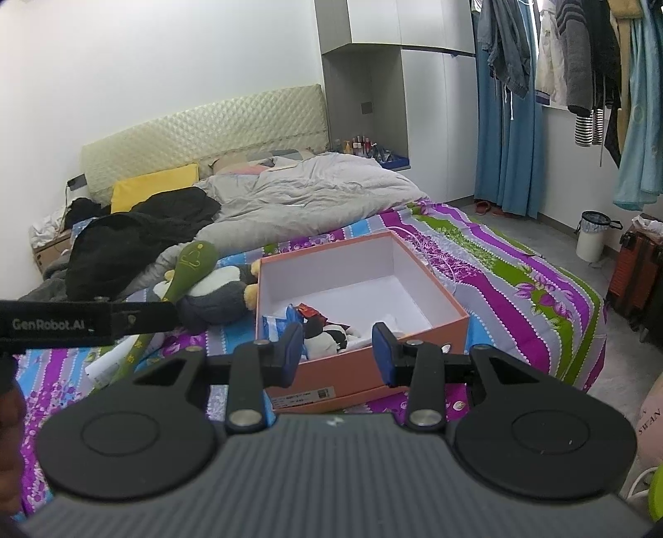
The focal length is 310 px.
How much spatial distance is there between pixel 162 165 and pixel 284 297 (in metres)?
1.683

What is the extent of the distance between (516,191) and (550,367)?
6.548ft

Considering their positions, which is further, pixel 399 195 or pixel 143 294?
pixel 399 195

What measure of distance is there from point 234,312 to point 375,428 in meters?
0.588

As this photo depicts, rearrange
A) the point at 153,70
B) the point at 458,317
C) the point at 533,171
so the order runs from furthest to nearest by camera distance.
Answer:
the point at 533,171 > the point at 153,70 > the point at 458,317

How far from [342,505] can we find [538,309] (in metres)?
0.671

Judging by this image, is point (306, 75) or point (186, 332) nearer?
point (186, 332)

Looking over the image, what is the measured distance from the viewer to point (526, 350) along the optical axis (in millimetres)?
472

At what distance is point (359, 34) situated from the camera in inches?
59.46

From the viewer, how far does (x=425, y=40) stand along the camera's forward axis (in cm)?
166.7

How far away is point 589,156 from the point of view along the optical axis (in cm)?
147.9

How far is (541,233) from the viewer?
1.922 metres

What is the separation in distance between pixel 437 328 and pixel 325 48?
2.144 metres

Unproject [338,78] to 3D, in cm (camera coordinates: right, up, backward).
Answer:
(1.8, 132.8, -203.1)

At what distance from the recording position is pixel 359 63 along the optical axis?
2.019m

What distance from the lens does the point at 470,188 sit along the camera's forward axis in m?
2.418

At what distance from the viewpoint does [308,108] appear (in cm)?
204.1

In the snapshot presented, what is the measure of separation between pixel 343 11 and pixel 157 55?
129.4 centimetres

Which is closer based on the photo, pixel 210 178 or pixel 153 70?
pixel 210 178

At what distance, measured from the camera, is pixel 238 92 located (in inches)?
73.86

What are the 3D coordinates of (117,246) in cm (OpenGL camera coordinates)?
(-63.3, 2.6, -73.0)

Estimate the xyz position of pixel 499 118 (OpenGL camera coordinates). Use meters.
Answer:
(1.262, 1.071, -1.977)

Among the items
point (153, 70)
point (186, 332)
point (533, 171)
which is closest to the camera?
point (186, 332)
